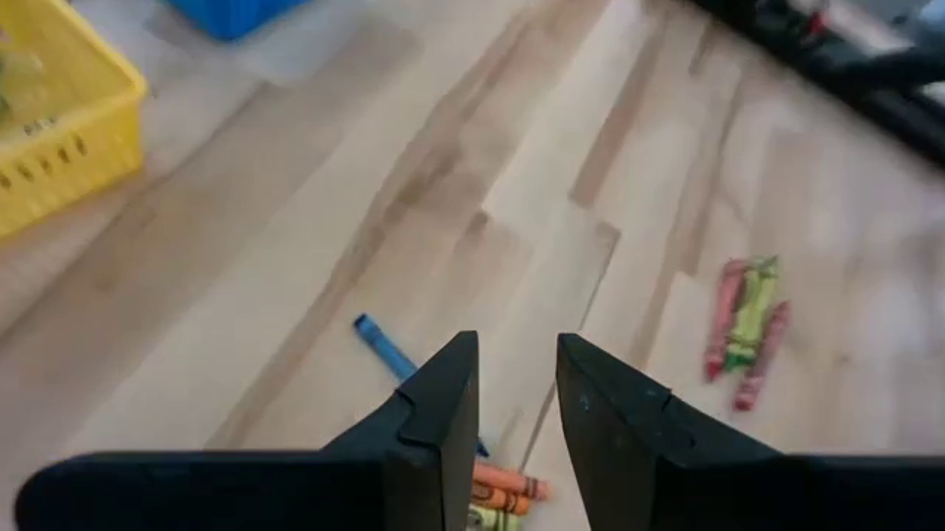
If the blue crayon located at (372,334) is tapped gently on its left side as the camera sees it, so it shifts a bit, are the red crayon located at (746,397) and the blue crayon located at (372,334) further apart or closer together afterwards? closer together
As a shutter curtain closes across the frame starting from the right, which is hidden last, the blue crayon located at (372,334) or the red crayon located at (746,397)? the blue crayon
